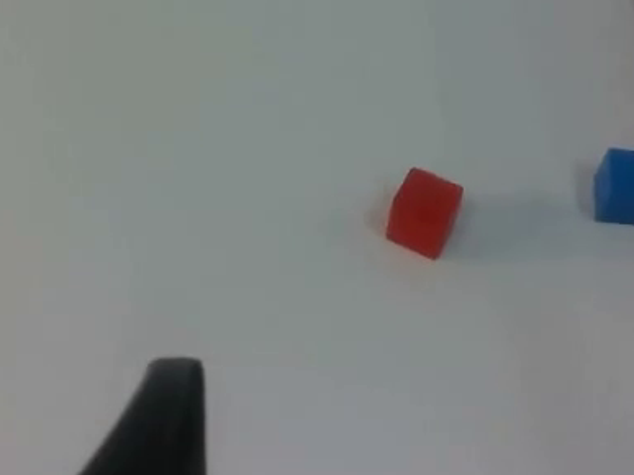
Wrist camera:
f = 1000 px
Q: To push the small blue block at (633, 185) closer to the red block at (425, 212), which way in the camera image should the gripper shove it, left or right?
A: left
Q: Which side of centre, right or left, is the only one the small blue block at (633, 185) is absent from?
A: left
